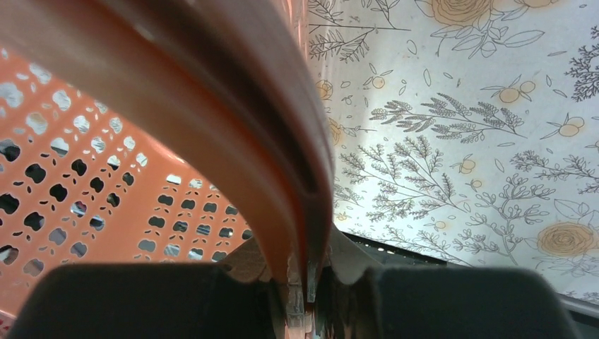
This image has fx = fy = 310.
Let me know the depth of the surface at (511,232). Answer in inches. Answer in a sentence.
The surface at (511,232) sits 10.5 in from the camera.
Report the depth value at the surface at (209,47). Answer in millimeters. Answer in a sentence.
From the lens, the surface at (209,47) is about 46 mm away.
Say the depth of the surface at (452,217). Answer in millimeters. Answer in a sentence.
From the lens, the surface at (452,217) is about 278 mm away.
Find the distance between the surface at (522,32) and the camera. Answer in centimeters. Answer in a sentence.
The surface at (522,32) sits 18.7 cm from the camera.
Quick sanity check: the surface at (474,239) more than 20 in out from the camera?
No
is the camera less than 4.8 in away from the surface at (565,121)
No
